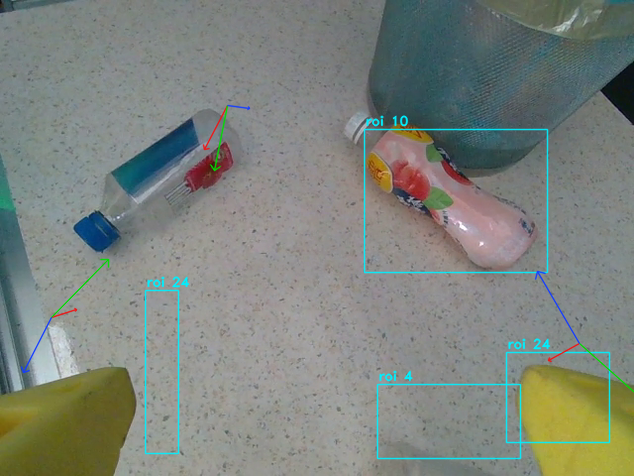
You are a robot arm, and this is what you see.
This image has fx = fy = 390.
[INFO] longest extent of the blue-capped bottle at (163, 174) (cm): 16
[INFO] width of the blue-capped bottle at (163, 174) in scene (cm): 6
